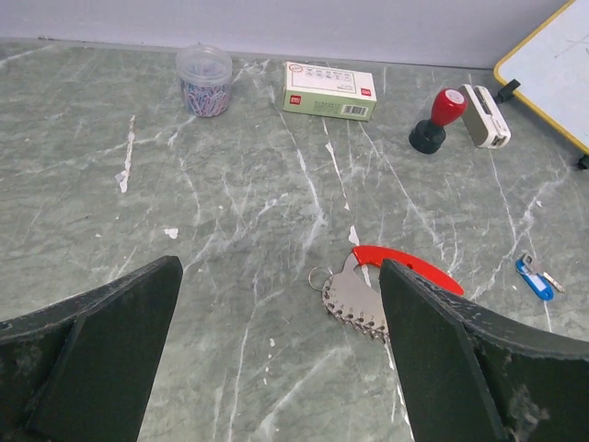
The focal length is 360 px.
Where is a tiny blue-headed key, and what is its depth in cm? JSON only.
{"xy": [537, 281], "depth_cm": 38.2}
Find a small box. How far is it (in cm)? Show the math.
Position in the image: (322, 91)
Endpoints: (285, 86), (375, 98)
Span in pixels = sqrt((375 - 285)^2 + (98 - 86)^2) = 91 px
Actual span ≈ 11.0 cm
Distance from the camera = focal length * actual span / span in pixels = 360 * 11.0 / 91 = 43.5 cm
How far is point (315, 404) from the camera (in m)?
0.281
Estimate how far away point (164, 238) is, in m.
0.329
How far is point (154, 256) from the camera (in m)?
0.319
